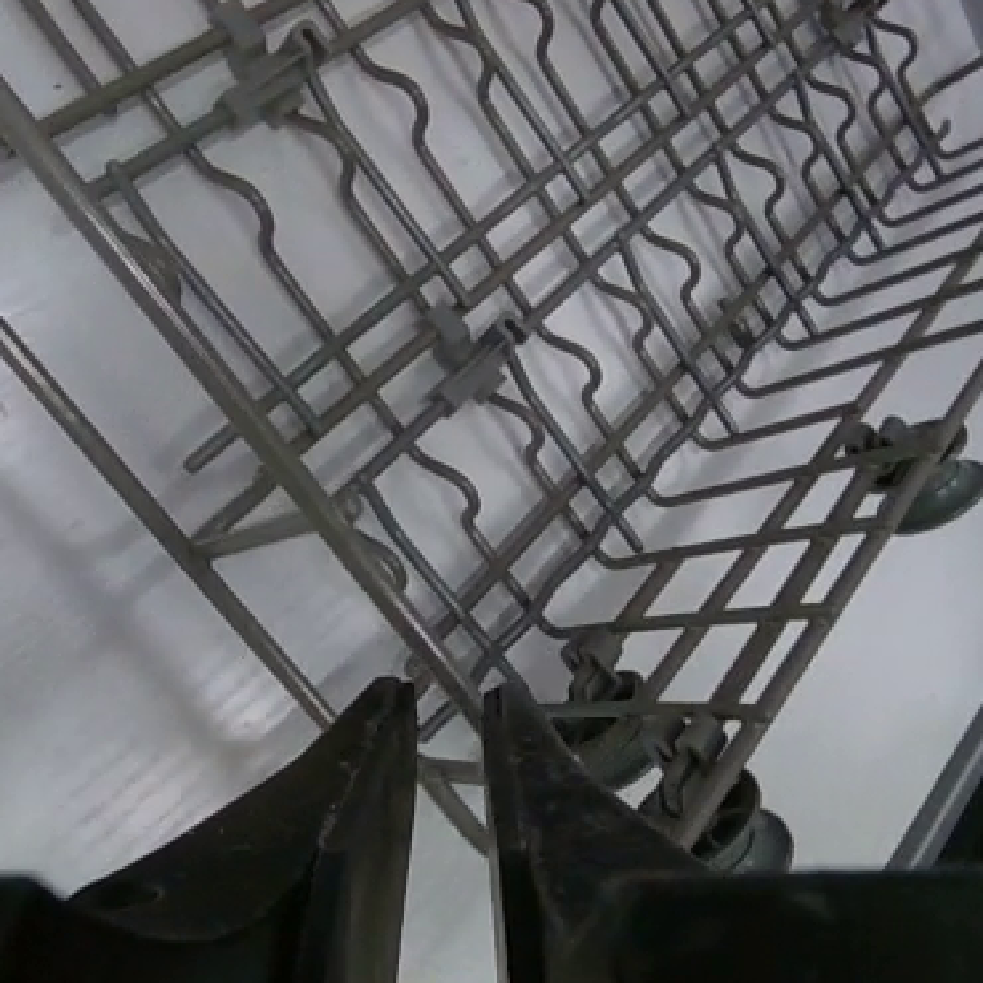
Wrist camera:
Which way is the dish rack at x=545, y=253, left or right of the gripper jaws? right
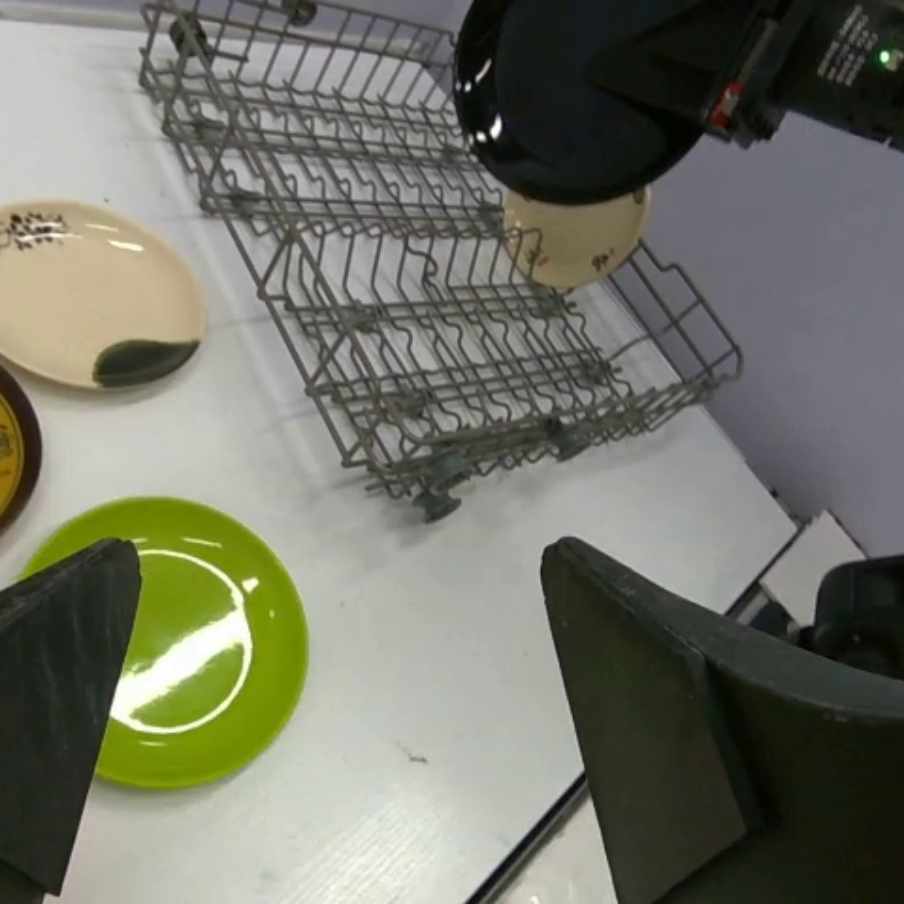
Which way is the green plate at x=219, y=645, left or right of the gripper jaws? left
